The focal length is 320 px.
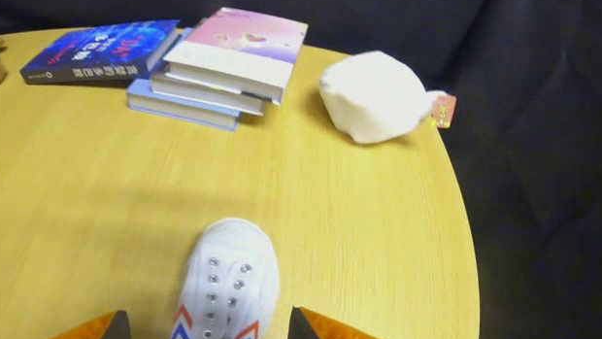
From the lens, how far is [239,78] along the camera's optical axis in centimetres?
36.8

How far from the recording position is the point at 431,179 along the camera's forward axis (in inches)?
17.90

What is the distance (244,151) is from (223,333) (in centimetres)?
26.2

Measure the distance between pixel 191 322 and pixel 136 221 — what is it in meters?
0.15

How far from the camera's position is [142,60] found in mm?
387

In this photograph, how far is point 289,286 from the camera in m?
0.30

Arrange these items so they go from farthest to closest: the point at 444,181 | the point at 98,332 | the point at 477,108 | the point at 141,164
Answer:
the point at 477,108
the point at 444,181
the point at 141,164
the point at 98,332

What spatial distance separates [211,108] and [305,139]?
0.14 m

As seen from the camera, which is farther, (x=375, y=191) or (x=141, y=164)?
(x=375, y=191)

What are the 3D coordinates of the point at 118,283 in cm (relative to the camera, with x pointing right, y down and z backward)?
(-16.9, 12.6, -25.0)

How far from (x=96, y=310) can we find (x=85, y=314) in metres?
0.01

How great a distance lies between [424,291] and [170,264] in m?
0.28

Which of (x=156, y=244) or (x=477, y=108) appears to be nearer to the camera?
(x=156, y=244)

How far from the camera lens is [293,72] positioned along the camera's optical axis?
57.5 cm

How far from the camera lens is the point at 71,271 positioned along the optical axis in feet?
0.79

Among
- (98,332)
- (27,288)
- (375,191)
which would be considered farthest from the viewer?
(375,191)

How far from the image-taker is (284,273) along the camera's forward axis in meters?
0.30

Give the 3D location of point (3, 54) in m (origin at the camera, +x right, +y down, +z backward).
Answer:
(-0.673, -0.352, -0.465)

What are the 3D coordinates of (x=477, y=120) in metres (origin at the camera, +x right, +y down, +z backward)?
(0.479, -0.151, -0.746)

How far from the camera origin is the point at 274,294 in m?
0.26

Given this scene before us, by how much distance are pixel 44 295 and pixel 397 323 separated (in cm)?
36.8

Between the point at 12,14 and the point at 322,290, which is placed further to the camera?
the point at 12,14

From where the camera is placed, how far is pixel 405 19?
701 millimetres
